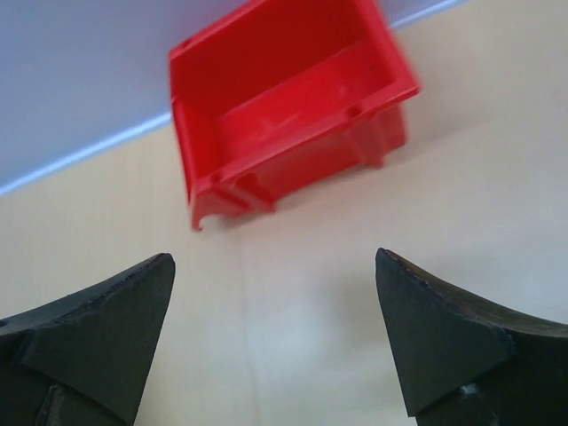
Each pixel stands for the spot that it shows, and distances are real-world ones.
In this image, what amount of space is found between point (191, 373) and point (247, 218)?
13.0cm

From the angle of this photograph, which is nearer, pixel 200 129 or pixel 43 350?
pixel 43 350

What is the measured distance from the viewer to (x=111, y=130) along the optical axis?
0.37 m

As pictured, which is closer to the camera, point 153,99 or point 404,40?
point 404,40

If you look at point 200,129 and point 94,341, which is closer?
point 94,341

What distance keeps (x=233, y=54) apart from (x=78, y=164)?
0.24 meters

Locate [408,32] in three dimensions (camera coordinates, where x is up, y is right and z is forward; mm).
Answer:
(142, 95, 269)

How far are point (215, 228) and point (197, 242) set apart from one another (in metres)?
0.02

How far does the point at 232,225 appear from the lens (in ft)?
0.95

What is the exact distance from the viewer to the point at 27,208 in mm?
407

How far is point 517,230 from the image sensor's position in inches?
8.26

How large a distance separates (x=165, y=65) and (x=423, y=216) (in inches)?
9.45

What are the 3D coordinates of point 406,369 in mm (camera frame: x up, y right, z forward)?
(-50, 39, 113)

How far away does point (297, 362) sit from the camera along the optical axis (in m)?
0.24

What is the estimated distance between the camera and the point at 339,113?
0.615 ft

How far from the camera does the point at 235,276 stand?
279 mm

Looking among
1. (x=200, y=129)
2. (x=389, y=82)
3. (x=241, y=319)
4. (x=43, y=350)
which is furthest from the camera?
(x=200, y=129)

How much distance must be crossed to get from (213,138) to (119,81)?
98mm

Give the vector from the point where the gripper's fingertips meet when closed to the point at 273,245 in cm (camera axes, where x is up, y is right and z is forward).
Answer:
(-0.4, -0.4, 12.3)

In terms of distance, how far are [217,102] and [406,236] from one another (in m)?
0.19

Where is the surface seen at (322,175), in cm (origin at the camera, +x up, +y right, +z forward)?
(2.9, 2.7, 25.5)

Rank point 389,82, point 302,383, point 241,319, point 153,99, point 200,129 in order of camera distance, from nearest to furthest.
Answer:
point 389,82 → point 302,383 → point 241,319 → point 200,129 → point 153,99

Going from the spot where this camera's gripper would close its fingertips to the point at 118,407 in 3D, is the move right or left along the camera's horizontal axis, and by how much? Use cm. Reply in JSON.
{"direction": "left", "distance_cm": 4.3}

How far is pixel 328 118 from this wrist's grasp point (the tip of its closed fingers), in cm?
8.7

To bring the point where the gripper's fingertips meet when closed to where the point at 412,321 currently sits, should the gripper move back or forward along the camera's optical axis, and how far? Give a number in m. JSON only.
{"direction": "back", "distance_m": 0.042}

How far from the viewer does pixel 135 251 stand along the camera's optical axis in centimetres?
32.6

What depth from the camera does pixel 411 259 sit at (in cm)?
23.0
